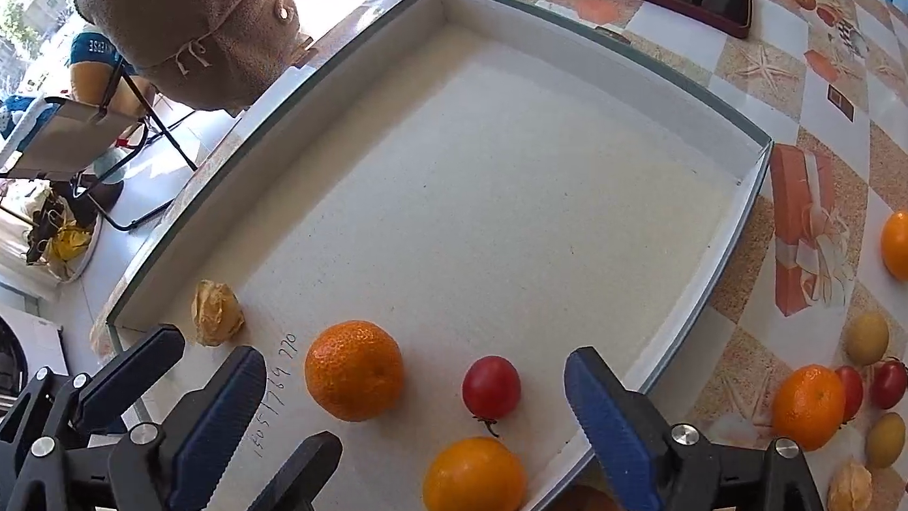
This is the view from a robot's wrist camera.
Prompt: Determine whether the orange at column 353, row 365 is wider than 3.5 inches.
Options: No | Yes
Response: No

Prompt: Compute the depth of the orange at column 353, row 365 in camera coordinates.
Options: 3 inches | 5 inches
Response: 5 inches

